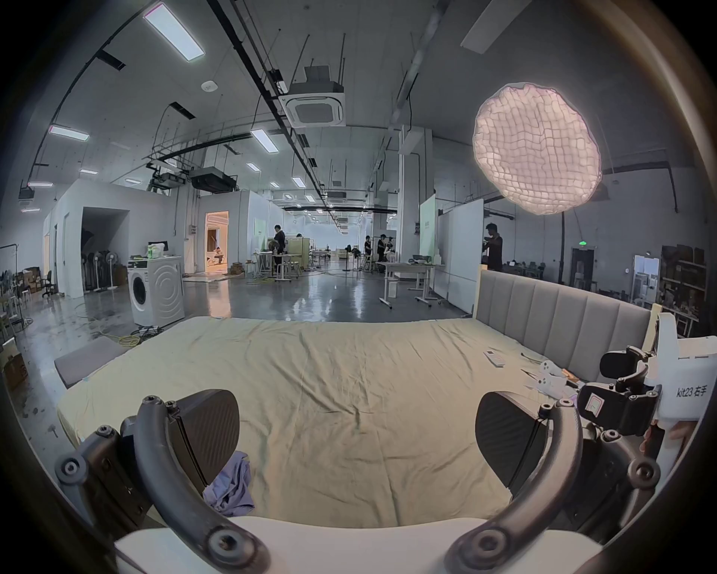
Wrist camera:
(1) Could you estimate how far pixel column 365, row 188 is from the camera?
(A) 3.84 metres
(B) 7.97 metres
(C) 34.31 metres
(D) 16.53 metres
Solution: B
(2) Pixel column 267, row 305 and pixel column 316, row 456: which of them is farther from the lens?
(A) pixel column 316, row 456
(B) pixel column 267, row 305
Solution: B
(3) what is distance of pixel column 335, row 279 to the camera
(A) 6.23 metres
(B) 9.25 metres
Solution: A
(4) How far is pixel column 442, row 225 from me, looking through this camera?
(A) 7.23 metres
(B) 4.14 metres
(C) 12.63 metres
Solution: B
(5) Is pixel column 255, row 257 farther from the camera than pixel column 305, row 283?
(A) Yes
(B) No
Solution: A
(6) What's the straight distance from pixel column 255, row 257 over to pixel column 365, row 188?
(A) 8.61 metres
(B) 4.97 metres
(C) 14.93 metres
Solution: B
